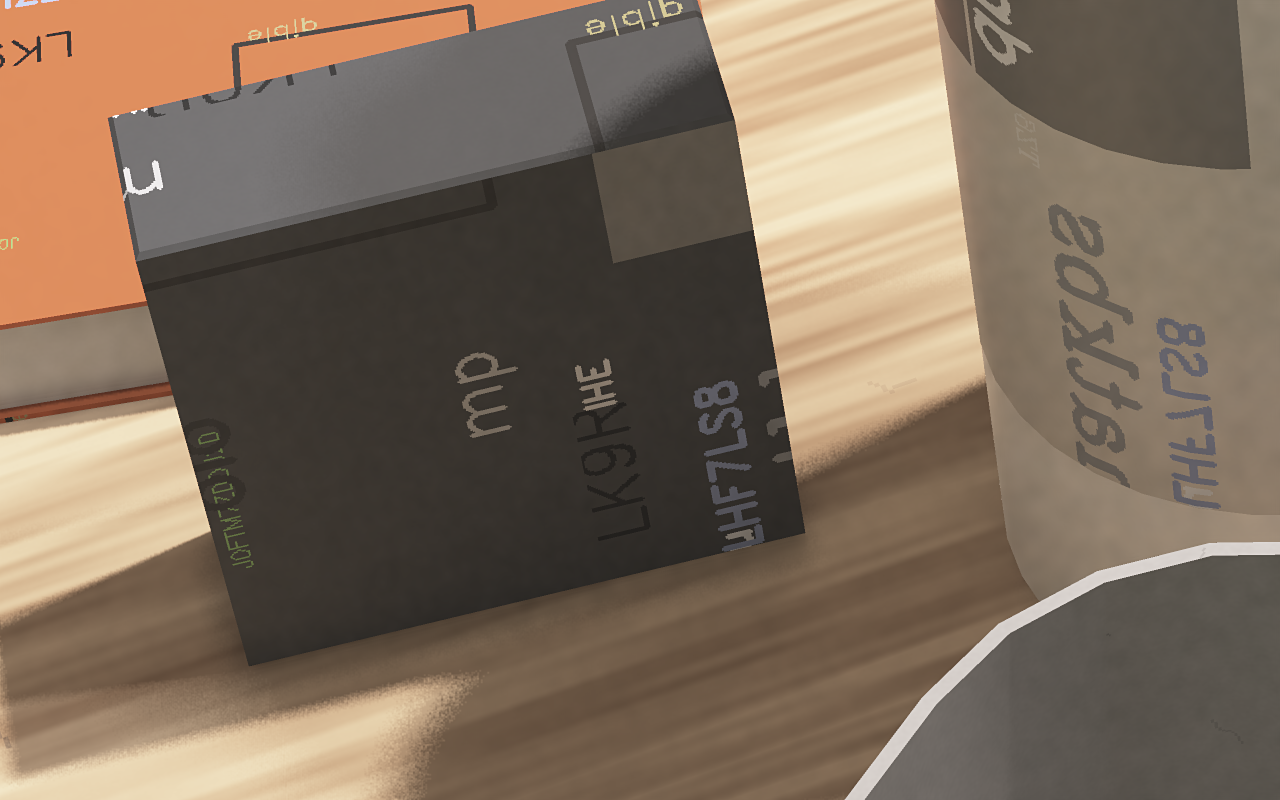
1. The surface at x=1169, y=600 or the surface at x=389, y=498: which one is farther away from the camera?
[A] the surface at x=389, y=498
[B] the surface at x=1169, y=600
A
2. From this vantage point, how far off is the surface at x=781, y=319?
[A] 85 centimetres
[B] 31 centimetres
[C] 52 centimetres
A
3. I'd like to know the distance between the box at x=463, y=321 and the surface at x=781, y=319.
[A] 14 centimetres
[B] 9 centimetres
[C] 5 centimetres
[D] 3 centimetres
B
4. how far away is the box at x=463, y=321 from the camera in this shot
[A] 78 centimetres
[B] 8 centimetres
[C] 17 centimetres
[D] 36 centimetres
A
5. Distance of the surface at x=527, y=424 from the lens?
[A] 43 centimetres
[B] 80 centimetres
B
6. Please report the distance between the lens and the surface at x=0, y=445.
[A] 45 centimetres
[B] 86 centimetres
B
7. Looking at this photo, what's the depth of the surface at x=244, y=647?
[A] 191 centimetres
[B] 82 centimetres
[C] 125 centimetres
B
